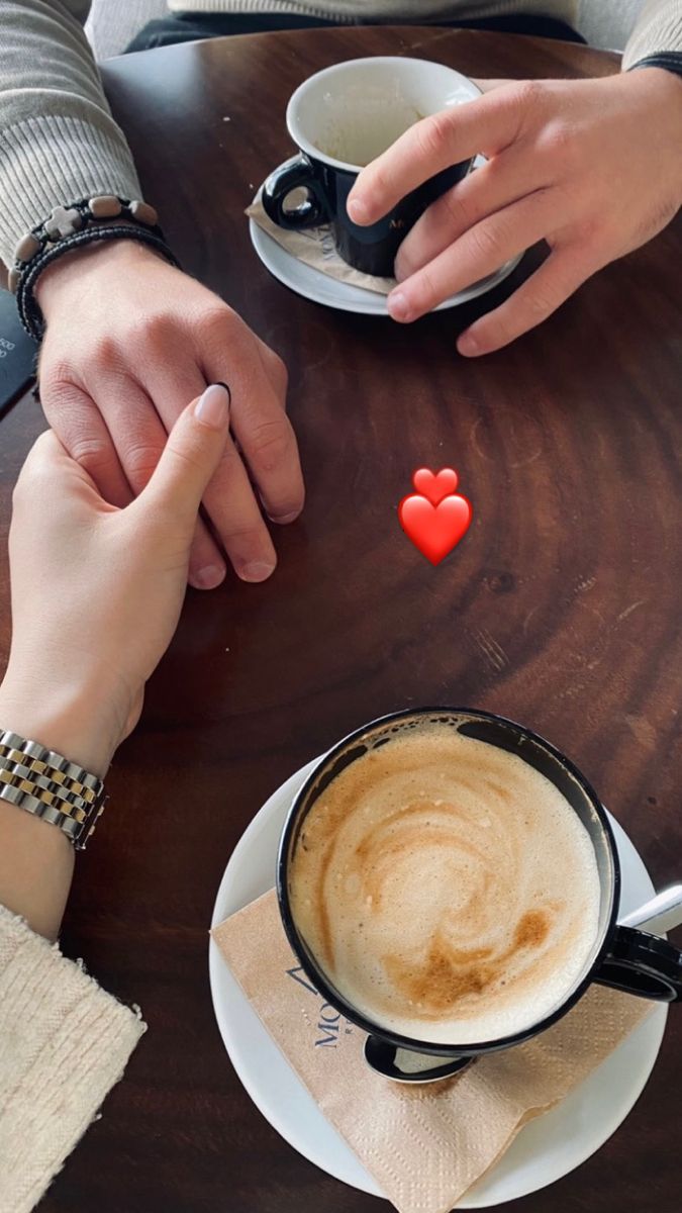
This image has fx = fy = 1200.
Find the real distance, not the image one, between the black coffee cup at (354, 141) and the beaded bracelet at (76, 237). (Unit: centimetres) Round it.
Straight line: 14 centimetres.
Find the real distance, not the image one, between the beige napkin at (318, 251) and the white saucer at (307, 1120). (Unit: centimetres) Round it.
Straight line: 37 centimetres.
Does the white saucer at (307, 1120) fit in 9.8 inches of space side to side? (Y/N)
Y
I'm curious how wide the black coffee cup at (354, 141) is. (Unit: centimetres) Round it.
I'd say 8 centimetres.
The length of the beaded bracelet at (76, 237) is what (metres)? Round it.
around 0.07 metres
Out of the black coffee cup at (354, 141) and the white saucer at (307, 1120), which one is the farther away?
I'd go with the black coffee cup.
